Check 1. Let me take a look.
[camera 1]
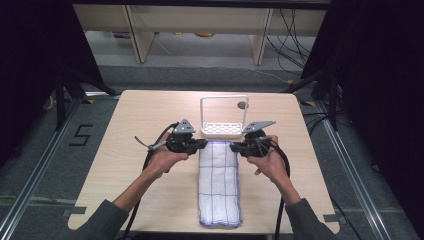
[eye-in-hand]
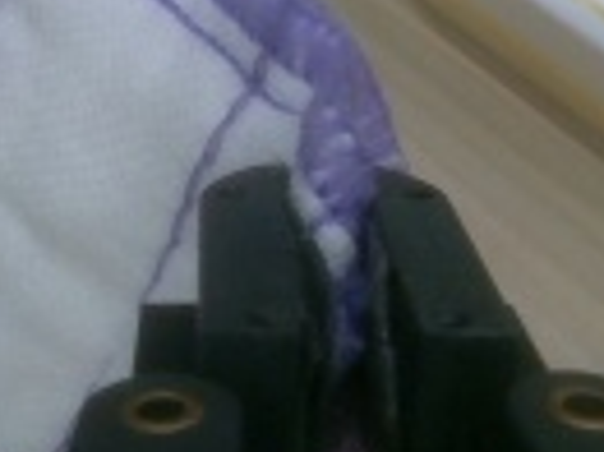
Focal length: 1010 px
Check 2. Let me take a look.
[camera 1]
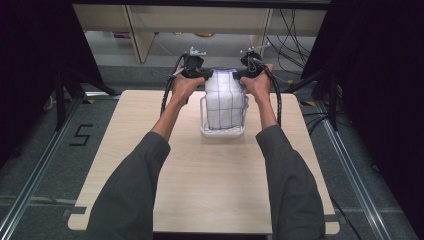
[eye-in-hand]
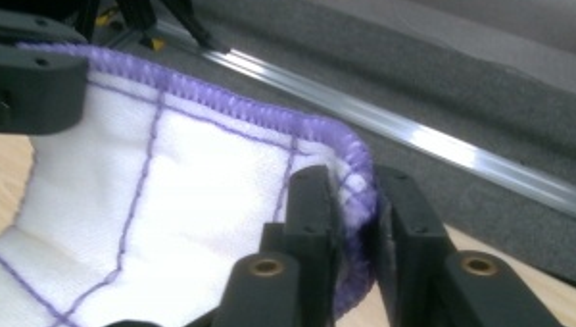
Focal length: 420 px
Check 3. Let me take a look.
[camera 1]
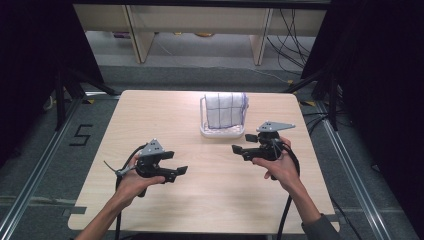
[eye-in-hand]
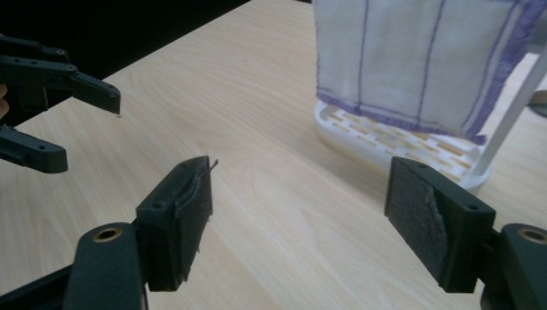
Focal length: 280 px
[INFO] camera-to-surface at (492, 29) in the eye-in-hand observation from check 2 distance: 57.5 in.
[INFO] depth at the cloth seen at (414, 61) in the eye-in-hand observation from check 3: 6.8 in.
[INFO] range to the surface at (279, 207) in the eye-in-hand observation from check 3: 10.3 in.
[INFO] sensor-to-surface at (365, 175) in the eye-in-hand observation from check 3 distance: 10.5 in.
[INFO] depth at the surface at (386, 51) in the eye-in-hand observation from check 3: 7.1 in.
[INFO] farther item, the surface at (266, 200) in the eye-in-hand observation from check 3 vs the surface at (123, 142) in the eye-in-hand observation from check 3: The surface at (123, 142) in the eye-in-hand observation from check 3.
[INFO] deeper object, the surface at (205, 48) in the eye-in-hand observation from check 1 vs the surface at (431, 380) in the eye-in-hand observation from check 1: The surface at (205, 48) in the eye-in-hand observation from check 1.
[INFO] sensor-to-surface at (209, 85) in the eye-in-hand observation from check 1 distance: 4.2 in.
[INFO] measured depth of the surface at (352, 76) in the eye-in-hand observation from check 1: 3.9 in.
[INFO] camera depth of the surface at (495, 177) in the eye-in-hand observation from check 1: 9.3 in.
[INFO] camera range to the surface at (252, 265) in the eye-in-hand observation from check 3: 9.1 in.
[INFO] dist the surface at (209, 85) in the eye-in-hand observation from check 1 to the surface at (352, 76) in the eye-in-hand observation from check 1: 0.6 in.
